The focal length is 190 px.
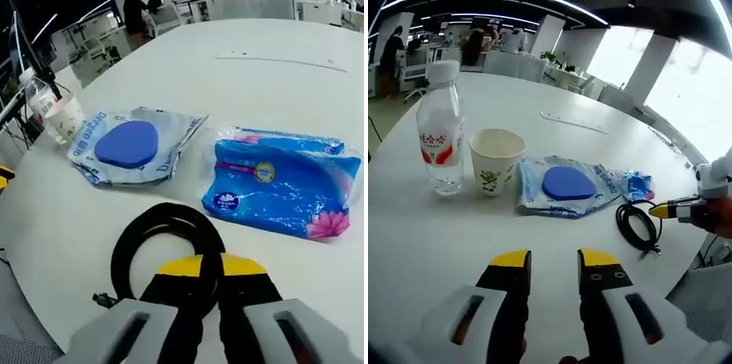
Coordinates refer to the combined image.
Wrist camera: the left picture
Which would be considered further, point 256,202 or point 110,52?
point 110,52

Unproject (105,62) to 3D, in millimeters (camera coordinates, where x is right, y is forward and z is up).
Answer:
(-1906, 3648, 2736)

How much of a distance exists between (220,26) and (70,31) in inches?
198.26

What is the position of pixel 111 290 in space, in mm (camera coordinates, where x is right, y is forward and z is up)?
(-68, 151, -101)

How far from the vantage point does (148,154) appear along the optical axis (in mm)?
217

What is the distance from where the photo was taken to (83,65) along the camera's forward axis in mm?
3649

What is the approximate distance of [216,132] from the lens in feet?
0.73

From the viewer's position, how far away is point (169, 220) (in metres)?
0.17

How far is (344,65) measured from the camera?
0.787 feet

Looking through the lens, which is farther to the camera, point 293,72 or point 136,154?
point 293,72

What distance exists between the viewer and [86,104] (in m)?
0.43

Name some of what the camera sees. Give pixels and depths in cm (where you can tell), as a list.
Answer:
- blue tissue pack (284,183): 15.1 cm
- coiled black cable (151,252)

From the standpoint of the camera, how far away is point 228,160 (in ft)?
0.55

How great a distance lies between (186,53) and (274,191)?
468 mm

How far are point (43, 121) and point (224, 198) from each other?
35.3 centimetres

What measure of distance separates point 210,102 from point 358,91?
258 millimetres

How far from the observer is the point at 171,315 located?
0.06 metres

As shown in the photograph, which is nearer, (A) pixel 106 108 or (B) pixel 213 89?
(B) pixel 213 89
